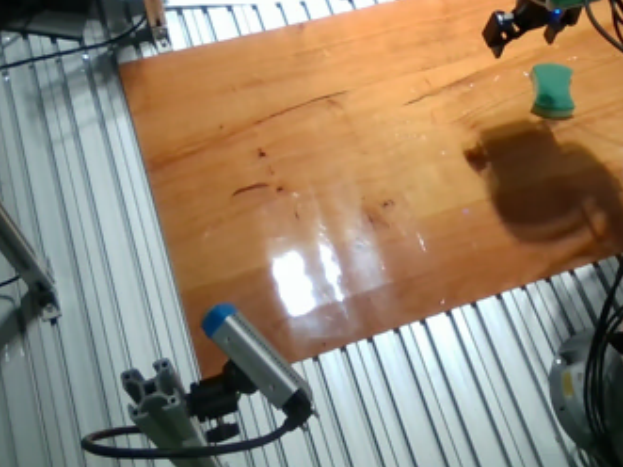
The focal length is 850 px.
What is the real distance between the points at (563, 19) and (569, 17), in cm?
0.9
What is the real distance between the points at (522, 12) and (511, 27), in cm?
4.8
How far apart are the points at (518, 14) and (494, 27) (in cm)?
4.0
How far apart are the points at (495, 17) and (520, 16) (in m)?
0.035
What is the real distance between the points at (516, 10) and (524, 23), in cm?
2.5
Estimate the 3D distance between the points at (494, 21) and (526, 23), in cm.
4.8
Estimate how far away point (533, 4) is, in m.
1.191
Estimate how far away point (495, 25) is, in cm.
123.9
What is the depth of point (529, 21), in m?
1.246
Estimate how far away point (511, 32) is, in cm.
126.5
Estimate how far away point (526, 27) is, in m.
1.249
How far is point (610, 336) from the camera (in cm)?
100.4
